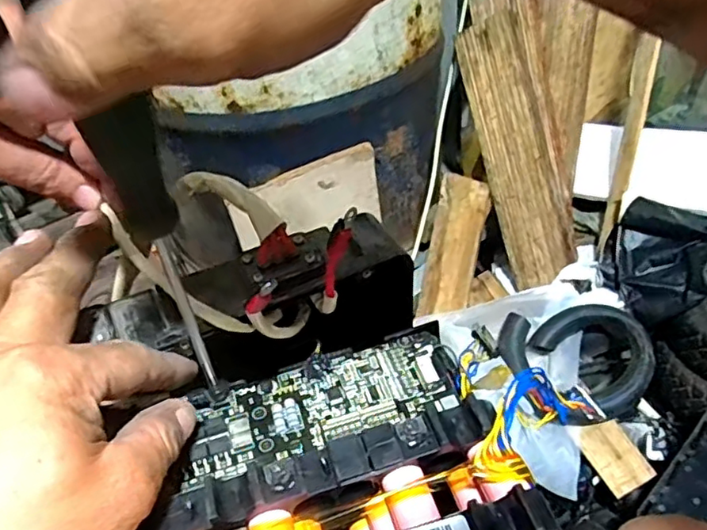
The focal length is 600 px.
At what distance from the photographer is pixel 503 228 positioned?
1.056m

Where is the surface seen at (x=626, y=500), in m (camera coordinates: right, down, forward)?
(0.417, 0.360, 0.855)

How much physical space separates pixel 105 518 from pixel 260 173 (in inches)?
30.45

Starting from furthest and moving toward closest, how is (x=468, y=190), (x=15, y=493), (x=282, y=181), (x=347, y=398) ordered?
(x=468, y=190) → (x=282, y=181) → (x=347, y=398) → (x=15, y=493)

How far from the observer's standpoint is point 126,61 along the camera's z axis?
0.497ft

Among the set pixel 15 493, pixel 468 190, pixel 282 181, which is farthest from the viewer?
pixel 468 190

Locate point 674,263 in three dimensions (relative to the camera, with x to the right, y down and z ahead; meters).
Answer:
(0.500, 0.004, 0.929)

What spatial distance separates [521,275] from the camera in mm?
1055

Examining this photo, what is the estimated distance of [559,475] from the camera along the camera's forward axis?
875 millimetres

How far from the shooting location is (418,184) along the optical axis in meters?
1.070

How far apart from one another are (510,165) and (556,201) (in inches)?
3.80

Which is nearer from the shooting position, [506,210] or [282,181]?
[282,181]

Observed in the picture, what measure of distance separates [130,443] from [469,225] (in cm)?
87.9

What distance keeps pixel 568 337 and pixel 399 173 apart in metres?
0.385

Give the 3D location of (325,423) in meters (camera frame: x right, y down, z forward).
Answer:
(-0.013, 0.079, 0.285)

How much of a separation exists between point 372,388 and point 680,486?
0.792 meters

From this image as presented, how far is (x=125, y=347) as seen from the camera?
0.241 m

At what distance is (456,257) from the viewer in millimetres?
1049

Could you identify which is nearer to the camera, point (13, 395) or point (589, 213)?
point (13, 395)

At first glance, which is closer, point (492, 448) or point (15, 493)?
point (15, 493)

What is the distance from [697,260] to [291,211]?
2.035 ft

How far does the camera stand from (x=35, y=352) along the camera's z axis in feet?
0.683

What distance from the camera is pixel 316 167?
916mm
